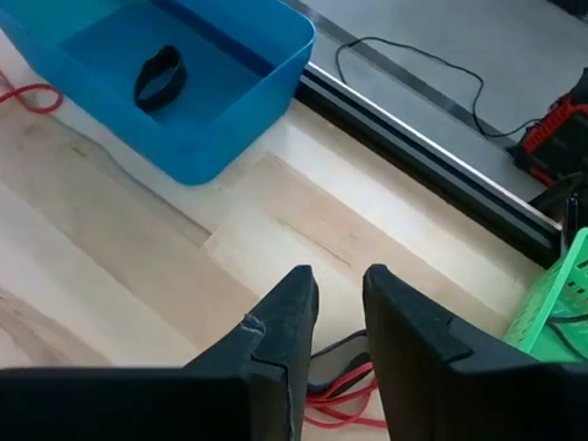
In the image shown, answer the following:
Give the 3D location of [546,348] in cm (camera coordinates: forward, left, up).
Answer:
(24.5, -16.0, -8.1)

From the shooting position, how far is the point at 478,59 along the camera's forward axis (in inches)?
65.96

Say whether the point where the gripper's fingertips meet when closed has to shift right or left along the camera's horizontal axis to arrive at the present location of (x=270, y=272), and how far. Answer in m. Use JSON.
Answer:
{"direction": "left", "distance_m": 0.028}

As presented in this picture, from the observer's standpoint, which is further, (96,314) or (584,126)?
(584,126)

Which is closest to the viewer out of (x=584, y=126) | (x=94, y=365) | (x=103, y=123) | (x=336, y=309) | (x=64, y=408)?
(x=64, y=408)

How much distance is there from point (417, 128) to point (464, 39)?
617 mm

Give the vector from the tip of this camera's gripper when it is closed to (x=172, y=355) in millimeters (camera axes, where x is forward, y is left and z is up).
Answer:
(108, 79, -55)

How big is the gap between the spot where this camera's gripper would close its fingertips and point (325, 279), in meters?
0.140

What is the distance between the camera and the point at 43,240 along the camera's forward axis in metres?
0.235

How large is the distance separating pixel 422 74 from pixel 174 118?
1519mm

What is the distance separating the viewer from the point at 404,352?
0.075 meters

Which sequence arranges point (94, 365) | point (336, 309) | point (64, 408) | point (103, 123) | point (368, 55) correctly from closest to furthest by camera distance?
point (64, 408) < point (94, 365) < point (336, 309) < point (103, 123) < point (368, 55)

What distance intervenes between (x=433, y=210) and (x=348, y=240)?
70 millimetres

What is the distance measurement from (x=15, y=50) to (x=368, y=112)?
0.263m

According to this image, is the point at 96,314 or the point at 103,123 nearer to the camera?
the point at 96,314

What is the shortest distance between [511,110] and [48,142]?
1703 mm

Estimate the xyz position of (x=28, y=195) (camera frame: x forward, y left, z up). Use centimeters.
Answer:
(24.7, 16.2, 1.5)

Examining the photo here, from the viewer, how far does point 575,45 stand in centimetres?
182.5

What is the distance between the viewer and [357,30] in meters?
1.649

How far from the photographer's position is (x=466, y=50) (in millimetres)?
1691

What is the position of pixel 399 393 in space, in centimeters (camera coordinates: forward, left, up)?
(7.8, -2.1, -3.4)

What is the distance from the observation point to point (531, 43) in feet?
5.855

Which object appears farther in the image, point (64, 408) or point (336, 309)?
point (336, 309)

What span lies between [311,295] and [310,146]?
21.5 centimetres

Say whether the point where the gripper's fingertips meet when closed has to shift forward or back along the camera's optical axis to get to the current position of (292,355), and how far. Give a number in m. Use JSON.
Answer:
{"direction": "back", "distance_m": 0.047}

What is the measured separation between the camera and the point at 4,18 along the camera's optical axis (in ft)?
0.777

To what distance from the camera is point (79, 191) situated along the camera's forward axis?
252 mm
